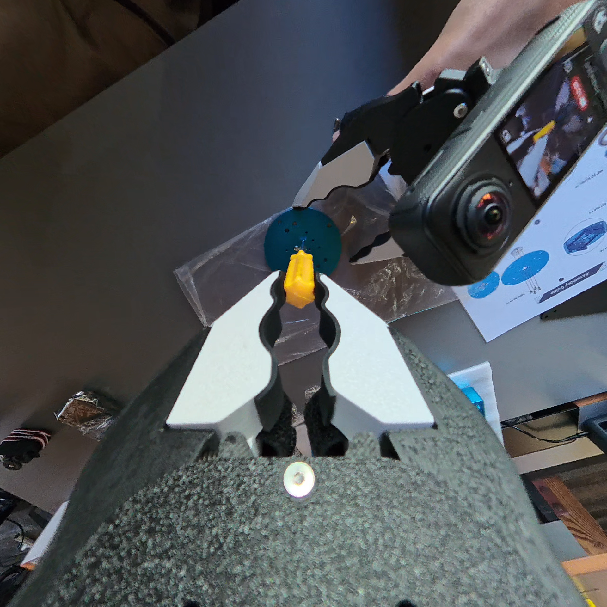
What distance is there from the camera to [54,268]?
270 mm

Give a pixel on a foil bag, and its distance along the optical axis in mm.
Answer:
(85, 413), 339 mm

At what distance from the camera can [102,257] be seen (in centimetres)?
26.6

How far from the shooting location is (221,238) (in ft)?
0.86

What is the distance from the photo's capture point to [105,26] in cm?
19.5

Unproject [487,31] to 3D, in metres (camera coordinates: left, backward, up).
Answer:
(-0.098, -0.135, 0.144)

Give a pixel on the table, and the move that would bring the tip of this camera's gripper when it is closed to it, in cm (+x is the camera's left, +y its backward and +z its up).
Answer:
(164,164), offset (12.4, -7.7, 11.0)

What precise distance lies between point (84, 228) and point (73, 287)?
0.238ft

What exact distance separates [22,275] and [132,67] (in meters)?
0.24

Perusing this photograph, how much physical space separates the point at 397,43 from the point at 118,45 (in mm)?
218

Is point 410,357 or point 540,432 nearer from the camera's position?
point 410,357

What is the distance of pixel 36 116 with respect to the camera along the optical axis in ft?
0.69

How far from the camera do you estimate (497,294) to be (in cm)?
30.2

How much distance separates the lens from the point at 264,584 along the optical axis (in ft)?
0.12

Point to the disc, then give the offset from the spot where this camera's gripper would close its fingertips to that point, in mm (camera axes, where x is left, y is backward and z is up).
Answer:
[285, 239], offset (17, -103, 49)

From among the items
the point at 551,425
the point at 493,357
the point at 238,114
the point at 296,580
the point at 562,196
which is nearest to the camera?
the point at 296,580

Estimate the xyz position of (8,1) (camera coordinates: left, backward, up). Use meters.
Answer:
(0.192, -0.166, 0.197)

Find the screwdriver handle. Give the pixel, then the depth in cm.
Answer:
(298, 285), 13.2 cm

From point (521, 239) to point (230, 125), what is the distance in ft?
1.02

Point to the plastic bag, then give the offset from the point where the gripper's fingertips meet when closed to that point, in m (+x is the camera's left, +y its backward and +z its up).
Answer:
[229,272], offset (0.080, -0.127, 0.019)

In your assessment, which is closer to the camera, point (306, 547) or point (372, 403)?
point (306, 547)

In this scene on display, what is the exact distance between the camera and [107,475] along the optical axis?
5.4cm
